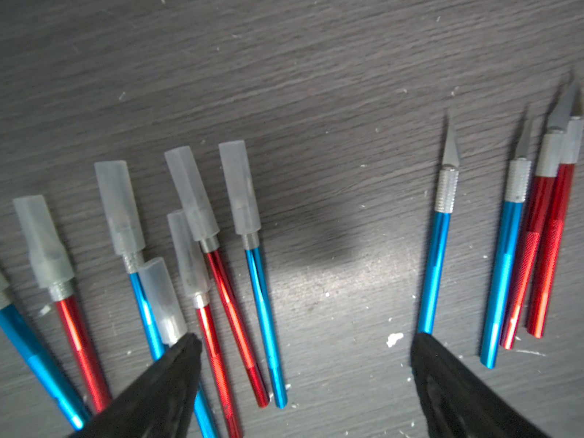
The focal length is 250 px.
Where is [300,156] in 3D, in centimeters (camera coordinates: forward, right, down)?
(11.7, 0.5, -2.8)

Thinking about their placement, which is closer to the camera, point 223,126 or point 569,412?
point 223,126

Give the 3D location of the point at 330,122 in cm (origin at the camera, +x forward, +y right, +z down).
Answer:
(11.4, 1.8, -4.3)

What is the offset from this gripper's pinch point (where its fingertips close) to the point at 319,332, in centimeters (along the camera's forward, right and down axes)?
(4.4, 1.2, 1.3)

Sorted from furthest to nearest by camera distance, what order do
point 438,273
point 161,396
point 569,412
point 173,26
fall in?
1. point 569,412
2. point 438,273
3. point 173,26
4. point 161,396

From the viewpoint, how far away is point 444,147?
0.388 ft

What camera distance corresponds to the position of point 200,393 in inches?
5.64

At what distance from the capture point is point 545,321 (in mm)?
138

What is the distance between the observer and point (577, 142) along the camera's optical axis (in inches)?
4.45

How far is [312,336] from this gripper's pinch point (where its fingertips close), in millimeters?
48

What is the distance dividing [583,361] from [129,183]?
0.284 m

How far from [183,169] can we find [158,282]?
0.173 ft

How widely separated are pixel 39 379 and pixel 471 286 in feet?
0.779

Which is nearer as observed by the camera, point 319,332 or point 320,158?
point 320,158

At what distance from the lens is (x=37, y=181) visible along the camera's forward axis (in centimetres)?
11.6

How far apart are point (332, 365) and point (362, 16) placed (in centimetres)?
17.0

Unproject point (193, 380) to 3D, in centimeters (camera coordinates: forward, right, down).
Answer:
(9.5, -3.7, 5.7)

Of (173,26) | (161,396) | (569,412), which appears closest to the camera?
(161,396)

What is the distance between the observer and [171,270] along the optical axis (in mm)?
129

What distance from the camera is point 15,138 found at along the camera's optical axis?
0.365ft

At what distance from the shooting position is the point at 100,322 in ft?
0.442

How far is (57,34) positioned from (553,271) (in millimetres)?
262

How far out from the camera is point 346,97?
0.367 feet

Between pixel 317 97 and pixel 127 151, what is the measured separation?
0.090 m

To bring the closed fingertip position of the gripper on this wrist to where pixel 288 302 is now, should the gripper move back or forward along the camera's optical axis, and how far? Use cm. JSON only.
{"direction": "forward", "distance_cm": 3.9}

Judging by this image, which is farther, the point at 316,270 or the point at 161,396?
the point at 316,270

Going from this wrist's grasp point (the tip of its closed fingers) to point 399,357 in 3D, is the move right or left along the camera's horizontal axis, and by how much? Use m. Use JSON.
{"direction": "right", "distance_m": 0.061}
